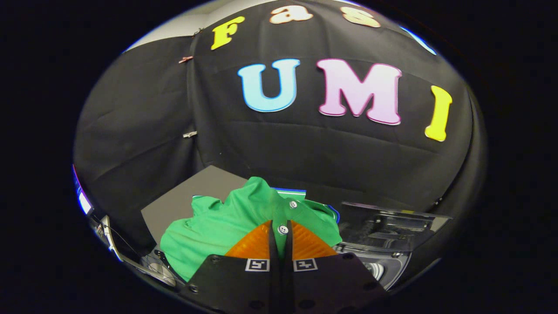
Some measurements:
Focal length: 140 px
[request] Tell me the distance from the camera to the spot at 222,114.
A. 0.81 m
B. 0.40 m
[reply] A
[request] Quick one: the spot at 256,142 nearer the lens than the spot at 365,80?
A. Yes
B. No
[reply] B
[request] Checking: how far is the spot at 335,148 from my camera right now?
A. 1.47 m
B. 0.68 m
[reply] B
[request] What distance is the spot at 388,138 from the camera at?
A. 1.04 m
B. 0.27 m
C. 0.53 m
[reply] C
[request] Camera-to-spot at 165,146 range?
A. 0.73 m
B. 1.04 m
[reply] A
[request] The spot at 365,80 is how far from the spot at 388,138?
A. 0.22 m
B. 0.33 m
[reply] B
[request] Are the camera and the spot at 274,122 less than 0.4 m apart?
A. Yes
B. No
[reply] B
